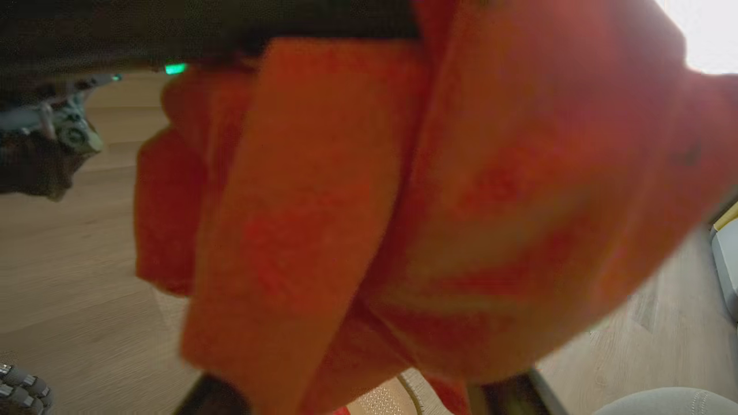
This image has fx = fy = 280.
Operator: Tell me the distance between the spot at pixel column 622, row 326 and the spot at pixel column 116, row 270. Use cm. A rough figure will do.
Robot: around 149 centimetres
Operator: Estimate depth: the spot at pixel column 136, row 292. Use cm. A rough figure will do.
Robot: around 59 centimetres
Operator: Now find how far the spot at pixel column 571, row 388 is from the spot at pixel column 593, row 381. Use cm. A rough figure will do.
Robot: around 9 centimetres
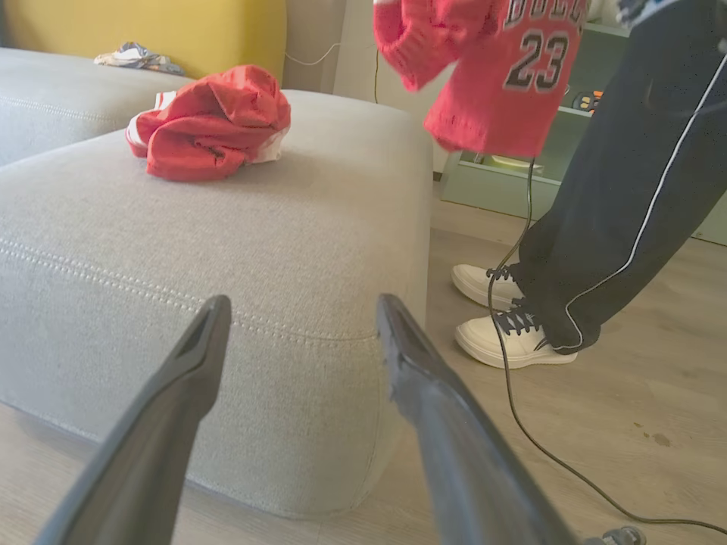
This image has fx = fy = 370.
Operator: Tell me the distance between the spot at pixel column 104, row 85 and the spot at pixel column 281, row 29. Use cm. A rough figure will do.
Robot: around 65 centimetres
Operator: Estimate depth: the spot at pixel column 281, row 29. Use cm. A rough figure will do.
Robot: around 116 centimetres
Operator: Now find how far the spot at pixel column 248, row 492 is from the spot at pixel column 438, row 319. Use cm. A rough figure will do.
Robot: around 64 centimetres
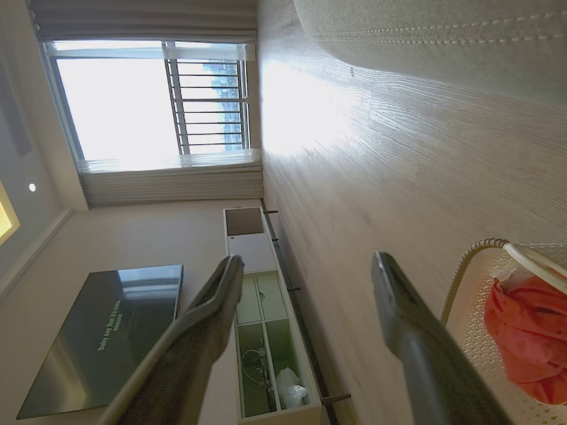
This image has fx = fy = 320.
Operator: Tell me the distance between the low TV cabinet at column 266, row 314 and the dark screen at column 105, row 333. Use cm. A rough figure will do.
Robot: around 108 centimetres
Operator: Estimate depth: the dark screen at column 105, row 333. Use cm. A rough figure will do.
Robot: around 206 centimetres
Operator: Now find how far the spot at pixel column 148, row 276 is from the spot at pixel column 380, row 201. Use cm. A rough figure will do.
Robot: around 213 centimetres
